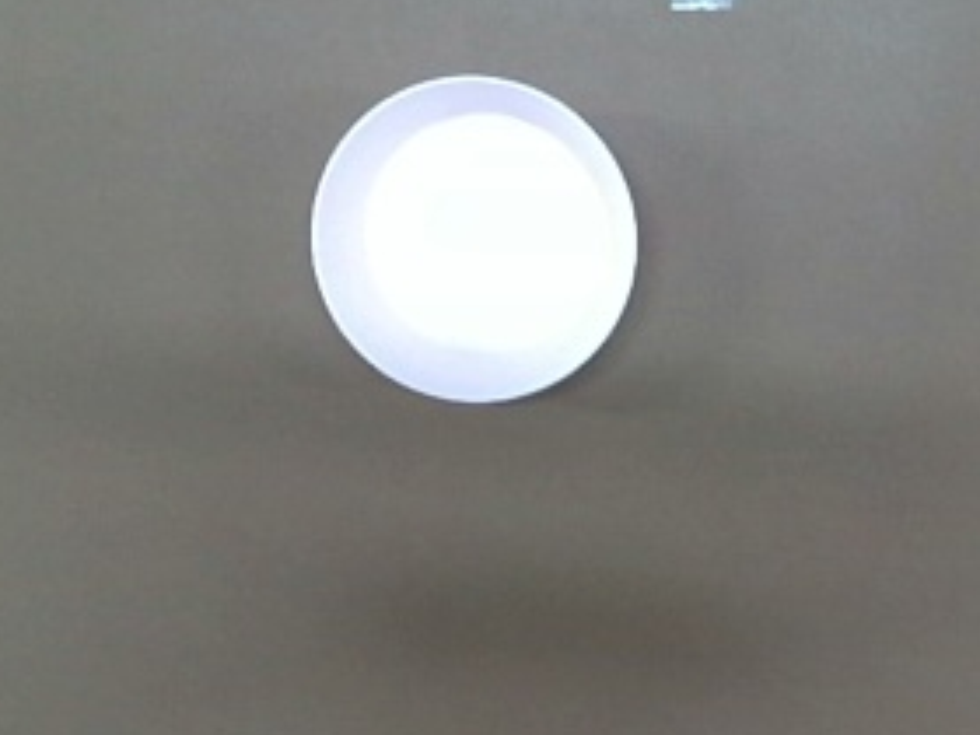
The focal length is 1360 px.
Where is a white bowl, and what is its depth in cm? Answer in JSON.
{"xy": [477, 239], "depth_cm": 54.7}
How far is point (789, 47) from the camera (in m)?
0.528
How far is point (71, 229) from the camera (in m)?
0.551
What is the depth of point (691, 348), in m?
0.560
